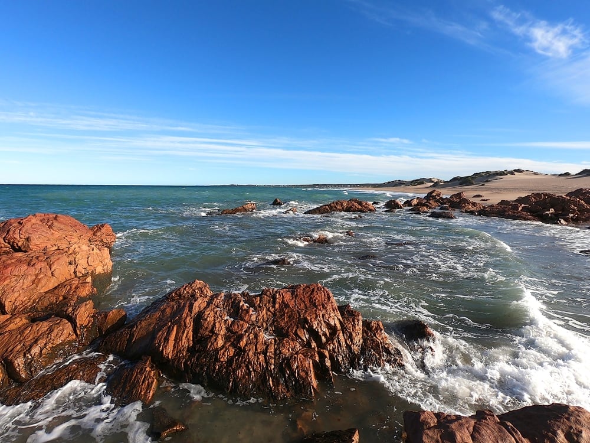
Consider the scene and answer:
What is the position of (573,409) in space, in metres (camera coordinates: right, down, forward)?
(3.64, 2.45, 3.79)

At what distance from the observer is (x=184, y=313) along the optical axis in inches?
252

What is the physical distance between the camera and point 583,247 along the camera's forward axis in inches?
615

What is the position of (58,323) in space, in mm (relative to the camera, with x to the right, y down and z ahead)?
(-5340, 2314, 6574)

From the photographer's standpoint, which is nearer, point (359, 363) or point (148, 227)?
point (359, 363)

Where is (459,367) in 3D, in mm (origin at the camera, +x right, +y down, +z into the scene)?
(3372, 2996, 5969)

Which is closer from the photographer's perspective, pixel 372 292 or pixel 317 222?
pixel 372 292

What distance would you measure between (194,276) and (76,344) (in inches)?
199

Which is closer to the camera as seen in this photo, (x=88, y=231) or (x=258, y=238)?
(x=88, y=231)

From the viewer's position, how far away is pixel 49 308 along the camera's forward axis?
320 inches

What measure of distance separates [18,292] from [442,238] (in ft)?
66.5

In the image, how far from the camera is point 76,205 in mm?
39031

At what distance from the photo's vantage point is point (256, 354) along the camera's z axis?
5.63 metres

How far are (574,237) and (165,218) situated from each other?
104 feet

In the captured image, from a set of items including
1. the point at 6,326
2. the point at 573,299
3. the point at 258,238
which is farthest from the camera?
the point at 258,238

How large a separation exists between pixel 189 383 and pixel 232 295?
206 cm

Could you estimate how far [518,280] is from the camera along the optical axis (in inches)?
418

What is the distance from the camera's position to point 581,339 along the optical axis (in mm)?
6891

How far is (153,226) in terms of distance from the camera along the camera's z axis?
22828 mm

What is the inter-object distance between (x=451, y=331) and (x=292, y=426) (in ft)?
16.0

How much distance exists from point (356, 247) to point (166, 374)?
1228 centimetres

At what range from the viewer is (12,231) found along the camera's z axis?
418 inches

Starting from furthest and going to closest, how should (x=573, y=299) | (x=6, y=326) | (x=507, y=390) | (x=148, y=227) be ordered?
(x=148, y=227) > (x=573, y=299) > (x=6, y=326) > (x=507, y=390)
